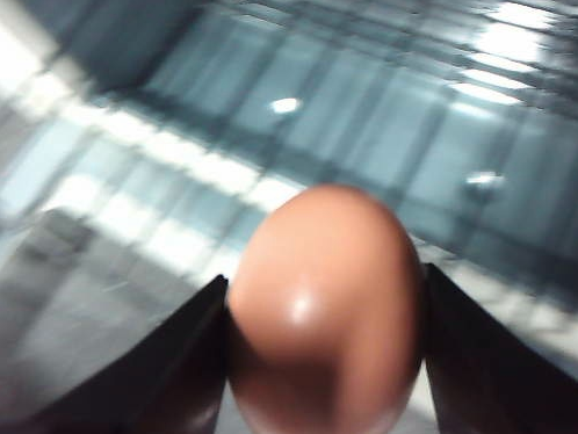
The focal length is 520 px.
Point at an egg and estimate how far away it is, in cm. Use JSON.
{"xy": [325, 296], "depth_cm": 9.4}
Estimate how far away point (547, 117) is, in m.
0.234
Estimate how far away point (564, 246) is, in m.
0.207
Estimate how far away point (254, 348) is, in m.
0.096
